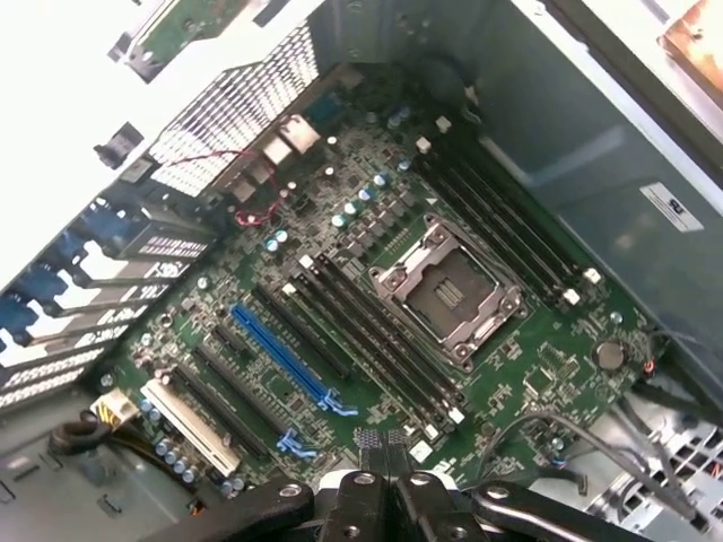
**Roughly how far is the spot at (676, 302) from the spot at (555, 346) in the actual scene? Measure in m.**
Roughly 0.081 m.

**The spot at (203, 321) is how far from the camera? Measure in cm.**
About 32.6 cm.

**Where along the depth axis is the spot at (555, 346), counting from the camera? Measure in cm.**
I'd estimate 32.6 cm.

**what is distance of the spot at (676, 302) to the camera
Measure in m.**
It's about 0.280 m away.

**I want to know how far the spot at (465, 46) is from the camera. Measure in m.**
Somewhere near 0.243 m.

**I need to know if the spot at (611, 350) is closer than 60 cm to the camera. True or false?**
True.

